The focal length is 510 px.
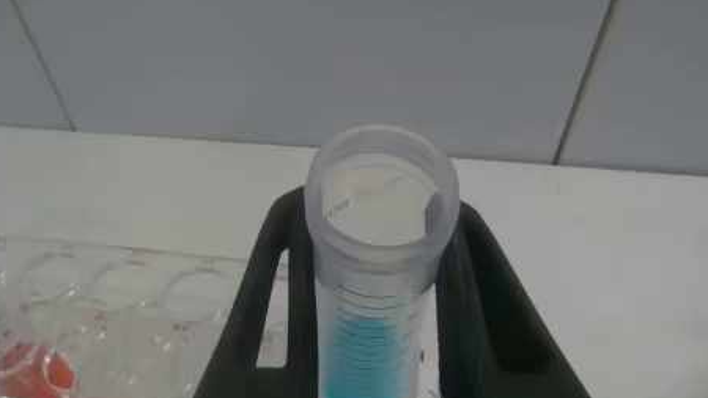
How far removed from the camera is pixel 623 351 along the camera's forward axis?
0.280 m

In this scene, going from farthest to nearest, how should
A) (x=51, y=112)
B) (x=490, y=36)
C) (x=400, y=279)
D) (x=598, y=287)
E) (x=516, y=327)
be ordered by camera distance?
(x=51, y=112), (x=490, y=36), (x=598, y=287), (x=400, y=279), (x=516, y=327)

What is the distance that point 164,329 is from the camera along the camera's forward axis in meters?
0.259

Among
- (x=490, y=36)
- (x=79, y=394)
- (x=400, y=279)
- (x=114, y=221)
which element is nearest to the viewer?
(x=400, y=279)

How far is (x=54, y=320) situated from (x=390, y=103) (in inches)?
10.23

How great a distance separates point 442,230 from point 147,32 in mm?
334

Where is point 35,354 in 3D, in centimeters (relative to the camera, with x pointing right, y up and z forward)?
(-13.2, -6.4, 20.1)

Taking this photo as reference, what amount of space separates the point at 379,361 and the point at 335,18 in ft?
0.874

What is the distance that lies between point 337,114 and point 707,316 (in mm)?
271

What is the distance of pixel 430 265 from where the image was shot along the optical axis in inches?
4.27

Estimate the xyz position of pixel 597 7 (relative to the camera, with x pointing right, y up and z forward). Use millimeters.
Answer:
(145, 114, 318)

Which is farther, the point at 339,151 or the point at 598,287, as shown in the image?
the point at 598,287

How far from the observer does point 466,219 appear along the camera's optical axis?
4.46 inches

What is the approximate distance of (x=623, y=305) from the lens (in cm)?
30.3

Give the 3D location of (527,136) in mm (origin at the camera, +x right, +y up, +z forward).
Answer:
(127, 46, 385)

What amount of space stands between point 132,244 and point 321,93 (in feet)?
0.569

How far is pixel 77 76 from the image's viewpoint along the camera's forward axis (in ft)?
1.313

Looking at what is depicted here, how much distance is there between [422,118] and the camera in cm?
38.6

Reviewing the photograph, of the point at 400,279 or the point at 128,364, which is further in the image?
the point at 128,364

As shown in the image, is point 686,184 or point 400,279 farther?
point 686,184

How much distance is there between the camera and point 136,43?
1.230 feet

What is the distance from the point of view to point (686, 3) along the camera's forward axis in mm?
311

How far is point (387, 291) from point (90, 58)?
37.0 centimetres
